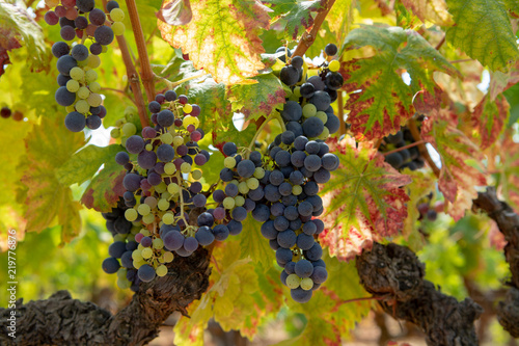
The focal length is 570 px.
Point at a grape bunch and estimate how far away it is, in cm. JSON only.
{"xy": [168, 188], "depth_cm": 44.4}
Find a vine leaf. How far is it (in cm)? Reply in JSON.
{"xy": [361, 201], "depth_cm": 55.6}
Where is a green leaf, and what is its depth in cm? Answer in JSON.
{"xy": [46, 180], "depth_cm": 59.9}
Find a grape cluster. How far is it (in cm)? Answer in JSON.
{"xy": [290, 176], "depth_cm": 45.0}
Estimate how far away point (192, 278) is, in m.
0.520
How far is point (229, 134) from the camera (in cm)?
49.5
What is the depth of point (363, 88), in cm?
54.1
